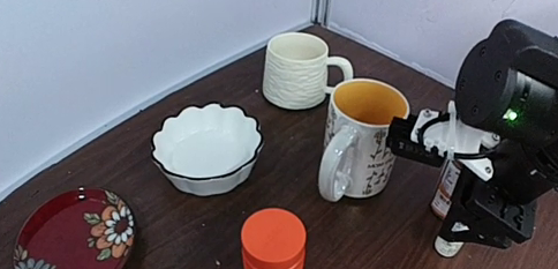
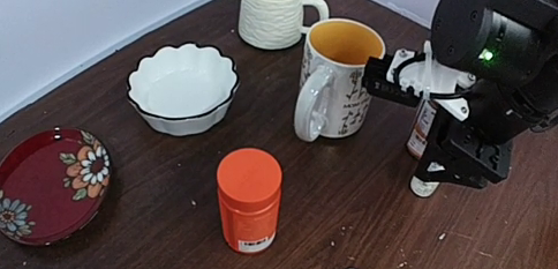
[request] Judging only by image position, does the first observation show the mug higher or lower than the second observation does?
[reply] lower
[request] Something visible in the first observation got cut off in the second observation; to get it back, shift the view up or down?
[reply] up
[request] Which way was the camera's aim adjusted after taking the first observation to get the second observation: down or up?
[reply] down
